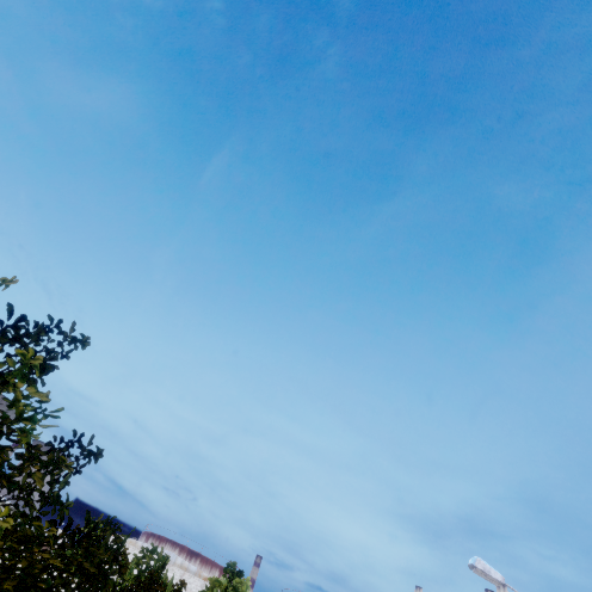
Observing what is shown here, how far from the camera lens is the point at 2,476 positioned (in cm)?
288

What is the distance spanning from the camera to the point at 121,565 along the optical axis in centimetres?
1208

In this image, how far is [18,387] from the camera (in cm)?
391

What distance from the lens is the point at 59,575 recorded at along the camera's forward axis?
3191 mm

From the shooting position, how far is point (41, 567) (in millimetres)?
3244

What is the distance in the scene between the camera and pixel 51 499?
572 centimetres
